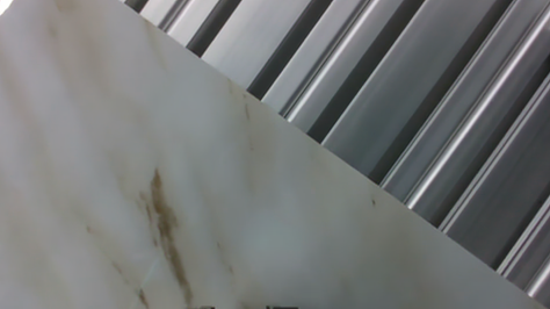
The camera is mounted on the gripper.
Q1. distance from camera to the surface at x=453, y=94?
Options: 523mm | 158mm | 288mm
A1. 288mm

Q2. Tell me if the surface at x=111, y=299 is beyond 700mm from the camera.
Options: Yes | No
A2. No

Q3. please estimate depth for the surface at x=117, y=13
Options: 278mm | 546mm
A3. 278mm

Q4. What's the camera depth reading for the surface at x=267, y=285?
Options: 1256mm | 2675mm | 277mm | 589mm
A4. 277mm

Q5. How far back from the lens is the surface at x=122, y=182?
Options: 182mm | 274mm
A5. 274mm

